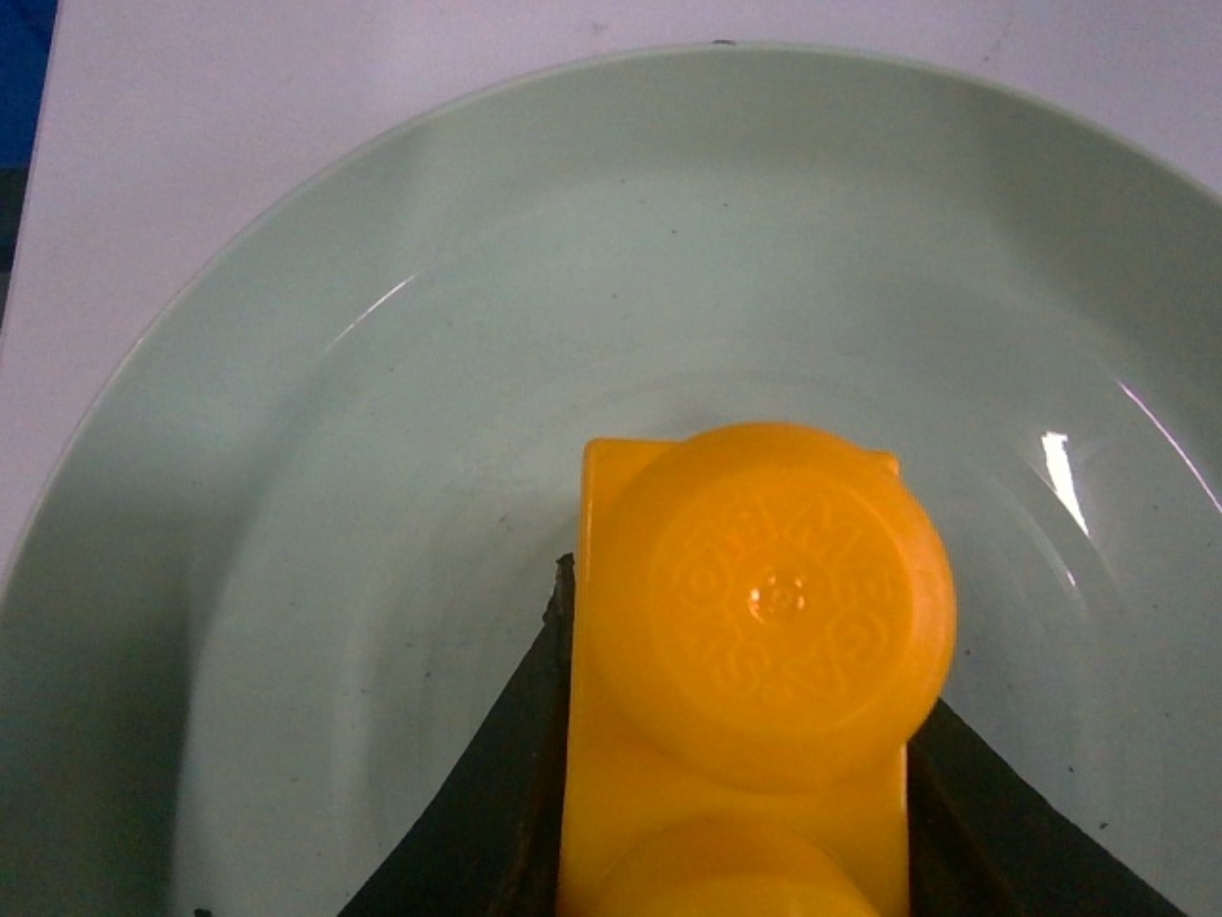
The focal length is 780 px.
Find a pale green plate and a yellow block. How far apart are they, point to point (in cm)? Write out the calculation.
Pale green plate: pixel (346, 480), depth: about 11.0 cm
Yellow block: pixel (764, 652), depth: about 6.1 cm
Difference in the image plane: about 5.2 cm
Depth difference = 11.0 - 6.1 = 4.9 cm
Straight-line distance = sqrt(difference in the image plane^2 + depth difference^2) = sqrt(5.2^2 + 4.9^2) = 7.1 cm
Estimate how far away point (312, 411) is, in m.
0.111
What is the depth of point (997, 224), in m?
0.111
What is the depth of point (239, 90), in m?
0.133
